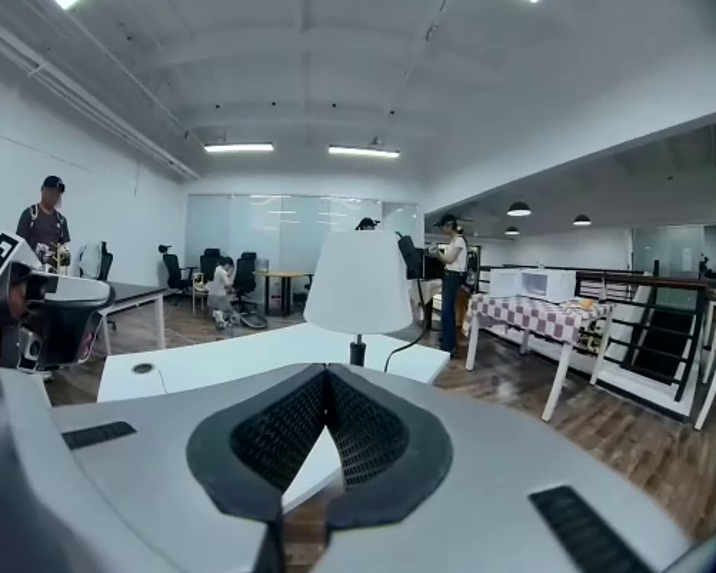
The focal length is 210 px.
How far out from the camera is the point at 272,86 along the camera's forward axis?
2324 mm

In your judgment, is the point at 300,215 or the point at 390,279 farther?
the point at 300,215

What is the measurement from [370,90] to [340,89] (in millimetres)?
472

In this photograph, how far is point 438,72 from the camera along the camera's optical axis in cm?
208.5

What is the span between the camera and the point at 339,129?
3.450 m

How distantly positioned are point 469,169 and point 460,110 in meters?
1.076

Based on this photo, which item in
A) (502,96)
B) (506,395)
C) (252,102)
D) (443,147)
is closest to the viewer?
(506,395)

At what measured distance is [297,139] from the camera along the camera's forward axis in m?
3.735

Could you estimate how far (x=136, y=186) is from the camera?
2312mm

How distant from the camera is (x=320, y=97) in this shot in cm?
271.7

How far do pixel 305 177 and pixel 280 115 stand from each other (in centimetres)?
137.0

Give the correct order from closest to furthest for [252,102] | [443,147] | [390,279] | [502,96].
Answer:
[390,279], [502,96], [252,102], [443,147]

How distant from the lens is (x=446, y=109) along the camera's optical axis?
2.864 metres

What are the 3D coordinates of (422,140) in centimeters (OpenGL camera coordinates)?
(139.2, 290.8, -379.2)

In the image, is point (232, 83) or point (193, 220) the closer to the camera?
point (232, 83)

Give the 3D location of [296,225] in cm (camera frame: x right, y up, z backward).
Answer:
(-124.8, 125.5, -417.0)

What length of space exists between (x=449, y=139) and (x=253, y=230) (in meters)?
4.273

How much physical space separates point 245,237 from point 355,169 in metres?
2.765

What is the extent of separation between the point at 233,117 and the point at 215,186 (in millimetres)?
1612

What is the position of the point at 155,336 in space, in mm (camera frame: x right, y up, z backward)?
(-2429, -694, -1959)

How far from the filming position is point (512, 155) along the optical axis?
2.195 meters

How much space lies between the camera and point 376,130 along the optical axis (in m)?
3.495

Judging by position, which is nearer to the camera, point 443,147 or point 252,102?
point 252,102
